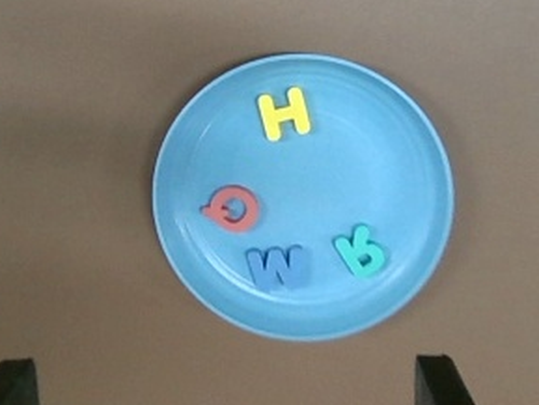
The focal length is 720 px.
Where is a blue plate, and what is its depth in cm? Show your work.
Pixel: (304, 180)
Endpoints: (153, 196), (452, 196)
Apparent size = 452 - 153 = 299 px
Real size ≈ 19.5 cm
Distance = focal length × real size / apparent size = 720 × 19.5 / 299 = 47.0 cm
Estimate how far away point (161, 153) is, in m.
0.468
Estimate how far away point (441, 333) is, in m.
0.508
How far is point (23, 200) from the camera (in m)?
0.507
